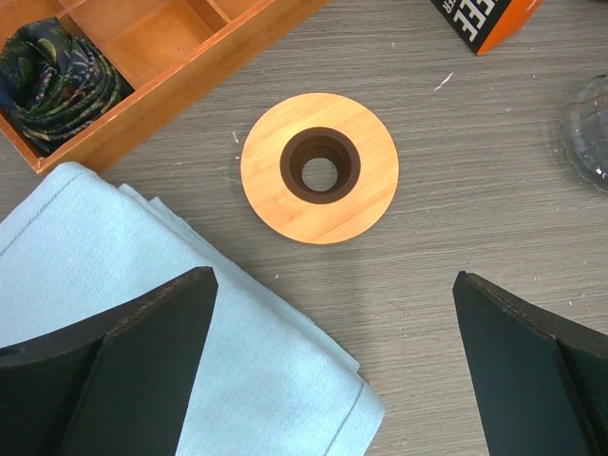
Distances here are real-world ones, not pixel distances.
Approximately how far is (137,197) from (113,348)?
222 mm

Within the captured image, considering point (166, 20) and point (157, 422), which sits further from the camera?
point (166, 20)

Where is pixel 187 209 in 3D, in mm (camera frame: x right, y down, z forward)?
(-91, -15, 334)

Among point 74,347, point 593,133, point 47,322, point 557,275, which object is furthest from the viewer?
point 557,275

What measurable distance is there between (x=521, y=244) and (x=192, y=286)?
28.7 cm

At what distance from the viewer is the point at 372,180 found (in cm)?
30.9

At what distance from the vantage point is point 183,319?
0.409 ft

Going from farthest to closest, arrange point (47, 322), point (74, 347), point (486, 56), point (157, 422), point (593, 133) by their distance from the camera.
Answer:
point (486, 56)
point (593, 133)
point (47, 322)
point (157, 422)
point (74, 347)

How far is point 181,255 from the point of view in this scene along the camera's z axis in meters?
0.273

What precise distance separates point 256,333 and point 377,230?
0.418ft

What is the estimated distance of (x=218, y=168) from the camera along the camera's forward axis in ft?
1.116

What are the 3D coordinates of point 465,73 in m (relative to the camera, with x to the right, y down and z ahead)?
(0.143, -0.137, 0.352)

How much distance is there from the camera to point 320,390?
259 millimetres

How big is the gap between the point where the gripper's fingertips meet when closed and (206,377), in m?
0.148

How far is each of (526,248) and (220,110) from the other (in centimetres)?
27.8

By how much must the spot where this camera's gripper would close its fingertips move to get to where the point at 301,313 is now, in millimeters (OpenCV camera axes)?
(-12, 45, 154)

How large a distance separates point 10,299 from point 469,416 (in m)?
0.326

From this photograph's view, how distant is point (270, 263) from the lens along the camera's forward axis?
12.81 inches

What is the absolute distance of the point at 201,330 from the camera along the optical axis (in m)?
0.140

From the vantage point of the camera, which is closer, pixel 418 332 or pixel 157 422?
pixel 157 422

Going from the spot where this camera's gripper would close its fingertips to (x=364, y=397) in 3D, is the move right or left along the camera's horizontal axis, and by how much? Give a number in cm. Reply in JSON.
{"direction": "right", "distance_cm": 2.8}

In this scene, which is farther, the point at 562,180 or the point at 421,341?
the point at 562,180

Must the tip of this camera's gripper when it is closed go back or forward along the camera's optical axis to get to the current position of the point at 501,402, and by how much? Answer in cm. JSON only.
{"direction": "back", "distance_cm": 4.6}

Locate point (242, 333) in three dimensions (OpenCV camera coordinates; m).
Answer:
(-0.039, 0.068, 0.266)

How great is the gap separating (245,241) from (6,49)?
19.2 centimetres

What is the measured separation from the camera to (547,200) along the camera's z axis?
330mm

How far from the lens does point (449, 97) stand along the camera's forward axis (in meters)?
0.348
